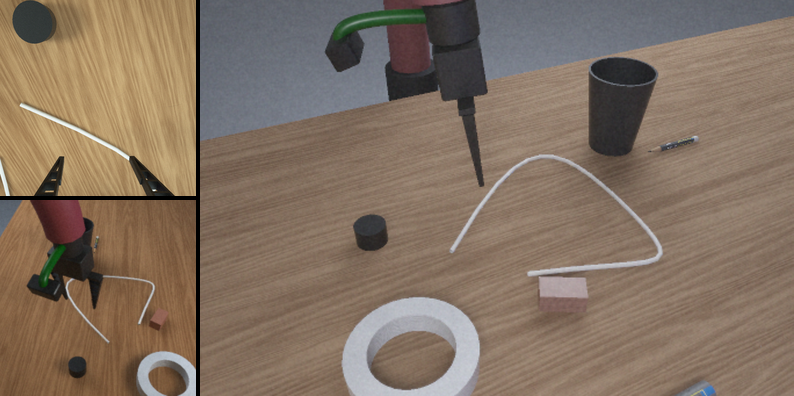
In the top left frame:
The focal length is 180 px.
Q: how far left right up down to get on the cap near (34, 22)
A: Left by 5.6 cm, up by 12.9 cm.
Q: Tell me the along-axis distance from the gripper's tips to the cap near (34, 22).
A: 0.9 cm.
